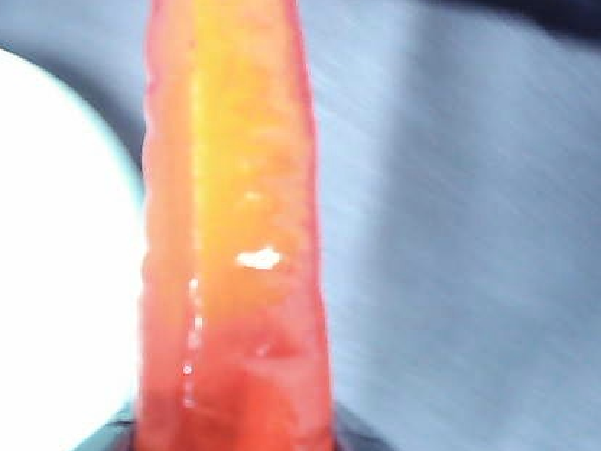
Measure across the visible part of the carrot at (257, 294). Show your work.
Actual size ≈ 2.9 cm
Edges: (143, 294), (321, 294)
Size in the image = 321 - 143 = 178 px
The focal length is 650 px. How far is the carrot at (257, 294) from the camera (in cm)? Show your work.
Depth = focal length × actual size / size in the image = 650 × 2.9 / 178 = 10.6 cm
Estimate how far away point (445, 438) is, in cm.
23.6
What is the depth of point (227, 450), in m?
0.10
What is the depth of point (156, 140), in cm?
11.1
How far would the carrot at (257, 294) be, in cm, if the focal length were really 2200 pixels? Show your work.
Depth = focal length × actual size / size in the image = 2200 × 2.9 / 178 = 35.8 cm
